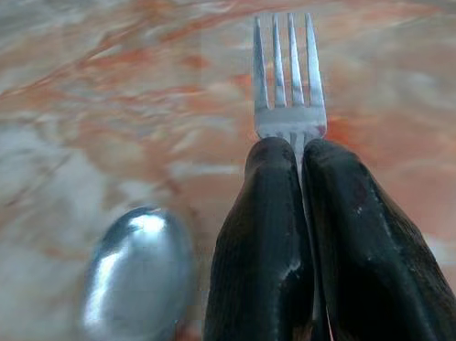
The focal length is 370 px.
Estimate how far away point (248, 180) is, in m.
0.078
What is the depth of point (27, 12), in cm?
38.8
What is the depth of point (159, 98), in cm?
24.6
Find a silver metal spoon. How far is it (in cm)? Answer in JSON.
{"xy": [138, 293], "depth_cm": 12.6}
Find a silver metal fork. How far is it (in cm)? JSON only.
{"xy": [295, 121], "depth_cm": 12.1}
